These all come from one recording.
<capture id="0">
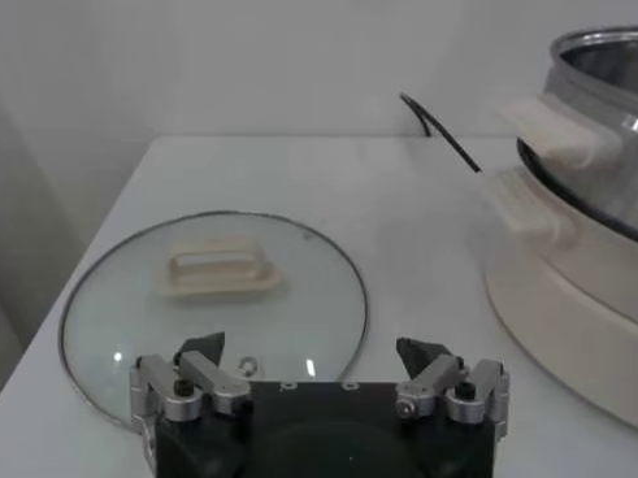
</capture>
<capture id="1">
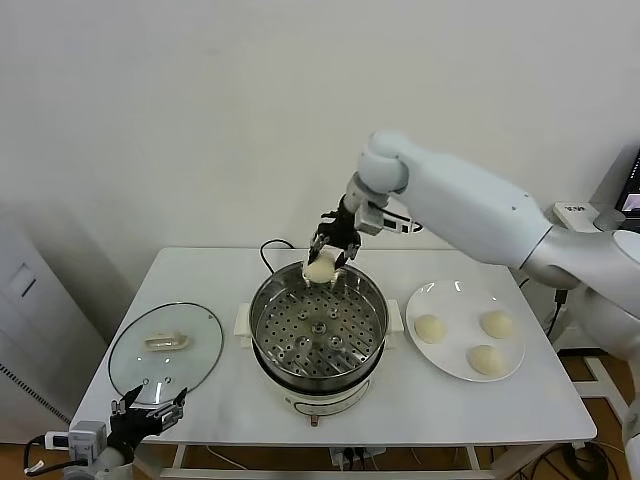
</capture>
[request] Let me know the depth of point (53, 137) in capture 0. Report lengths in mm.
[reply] 652
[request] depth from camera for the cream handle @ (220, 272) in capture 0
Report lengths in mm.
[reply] 376
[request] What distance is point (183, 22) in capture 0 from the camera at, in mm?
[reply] 578
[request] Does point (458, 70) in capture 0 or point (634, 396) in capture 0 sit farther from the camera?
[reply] point (458, 70) in capture 0
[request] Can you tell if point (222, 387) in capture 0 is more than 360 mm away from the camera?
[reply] nope
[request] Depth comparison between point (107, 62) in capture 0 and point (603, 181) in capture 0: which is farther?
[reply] point (107, 62) in capture 0
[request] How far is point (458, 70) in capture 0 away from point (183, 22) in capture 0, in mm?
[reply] 405
